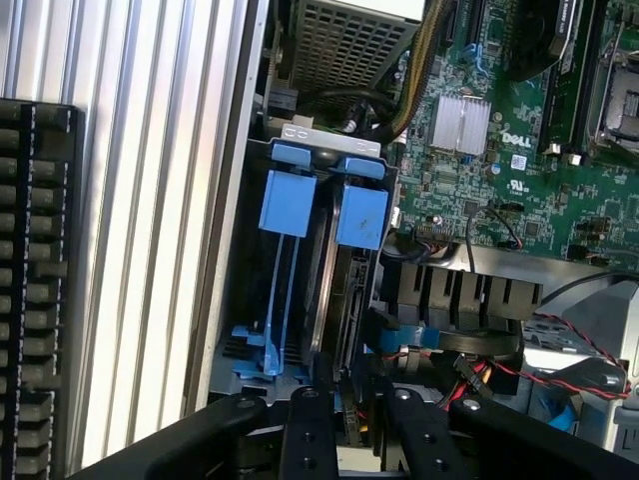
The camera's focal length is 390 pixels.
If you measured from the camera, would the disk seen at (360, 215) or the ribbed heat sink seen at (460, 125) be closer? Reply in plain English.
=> The nearer to the camera, of the disk seen at (360, 215) and the ribbed heat sink seen at (460, 125), is the disk.
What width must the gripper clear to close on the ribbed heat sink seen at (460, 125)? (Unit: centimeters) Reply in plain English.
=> Width-wise, the ribbed heat sink seen at (460, 125) comes in at 4.5 centimeters.
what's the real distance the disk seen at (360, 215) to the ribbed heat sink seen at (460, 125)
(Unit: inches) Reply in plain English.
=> A straight line from the disk seen at (360, 215) to the ribbed heat sink seen at (460, 125) would be 7.3 inches long.
